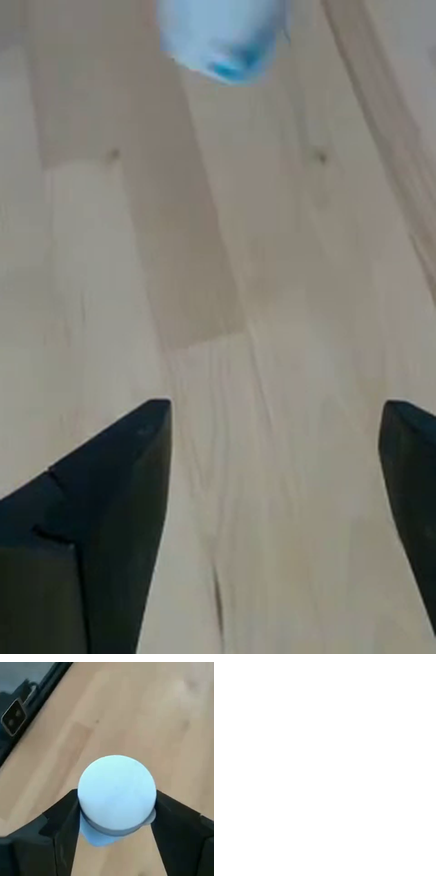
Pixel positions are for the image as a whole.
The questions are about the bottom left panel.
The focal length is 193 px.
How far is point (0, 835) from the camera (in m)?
0.247
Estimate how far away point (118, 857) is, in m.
0.239
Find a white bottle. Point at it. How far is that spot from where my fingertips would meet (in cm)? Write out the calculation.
Where the fingertips would meet: pixel (112, 801), depth ≈ 10.9 cm
White bottle: pixel (116, 798), depth ≈ 9.2 cm
Forward = object depth - fingertip depth = 9.2 - 10.9 = -1.7 cm
Right of the fingertips ≈ 0.0 cm
Down from the fingertips ≈ -0.4 cm
Total distance = √(forward² + right² + down²) = √((-1.7)² + 0.0² + (-0.4)²) = 1.7 cm
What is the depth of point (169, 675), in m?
0.357
